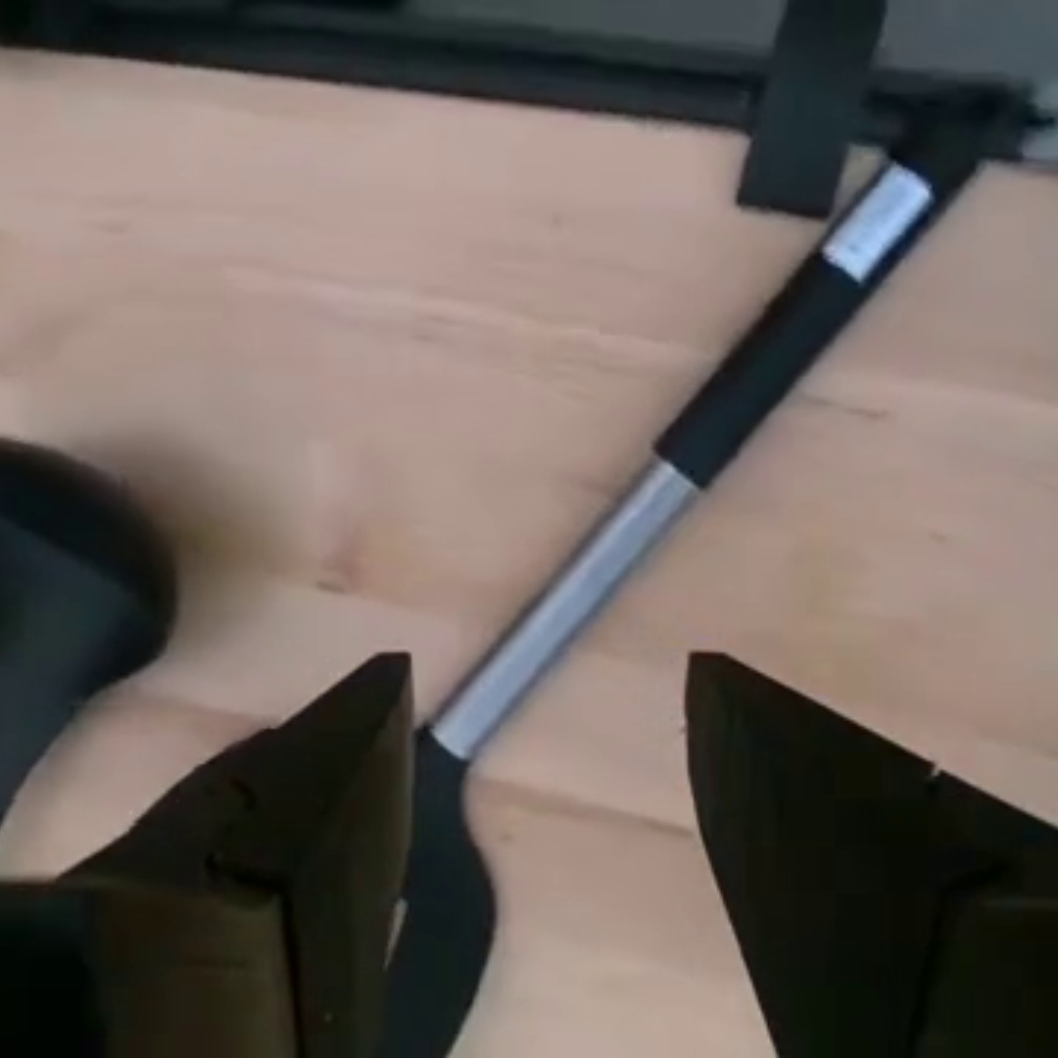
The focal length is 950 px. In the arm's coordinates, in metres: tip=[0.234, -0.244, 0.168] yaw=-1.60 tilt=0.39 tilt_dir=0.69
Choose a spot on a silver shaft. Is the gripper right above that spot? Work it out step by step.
Silver shaft: at (645, 515)
Spot straight below the gripper: (661, 570)
Error right in the image ≈ -0.003 m
Error up in the image ≈ 0.016 m
Image right, in the arm's axes = (cos(yaw), sin(yaw)) = (cos(-1.60), sin(-1.60)) = (-0.029, -1.000)
Image up, in the arm's axes = (-sin(yaw), cos(yaw)) = (1.000, -0.029)
Move = error right * image right + error up * image up = -0.003 * (-0.029, -1.000) + 0.016 * (1.000, -0.029) = (0.016, 0.003) m
Target = tip + move = (0.234, -0.244) + (0.016, 0.003) = (0.250, -0.241) m
Length of the move = sqrt(0.016^2 + 0.003^2) = 0.016 m
Lined up (within 0.02 m)? 0.016 < 0.02, so yes
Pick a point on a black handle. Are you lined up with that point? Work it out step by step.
Black handle: at (933, 163)
Spot straight below the gripper: (661, 570)
Error right in the image ≈ 0.070 m
Error up in the image ≈ 0.109 m
Image right, in the arm's axes = (cos(yaw), sin(yaw)) = (cos(-1.60), sin(-1.60)) = (-0.029, -1.000)
Image up, in the arm's axes = (-sin(yaw), cos(yaw)) = (1.000, -0.029)
Move = error right * image right + error up * image up = 0.070 * (-0.029, -1.000) + 0.109 * (1.000, -0.029) = (0.107, -0.073) m
Target = tip + move = (0.234, -0.244) + (0.107, -0.073) = (0.341, -0.317) m
Length of the move = sqrt(0.107^2 + (-0.073)^2) = 0.130 m
Lined up (within 0.02 m)? 0.130 >= 0.02, so no
